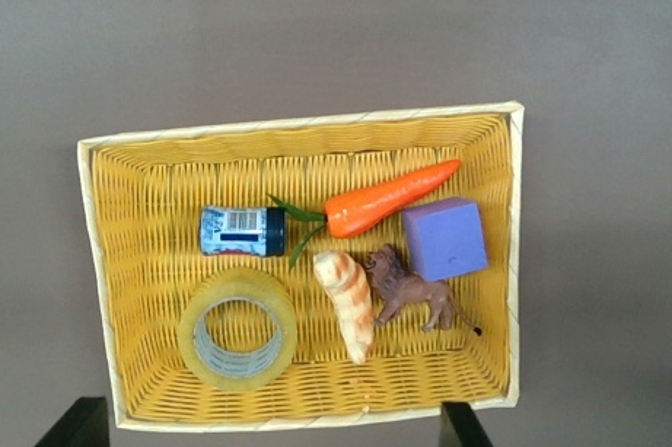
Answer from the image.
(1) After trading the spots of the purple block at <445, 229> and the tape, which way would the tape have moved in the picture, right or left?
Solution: Right
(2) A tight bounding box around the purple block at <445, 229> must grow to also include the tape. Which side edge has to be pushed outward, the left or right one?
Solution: Left
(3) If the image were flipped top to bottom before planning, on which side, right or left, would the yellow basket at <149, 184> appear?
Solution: Left
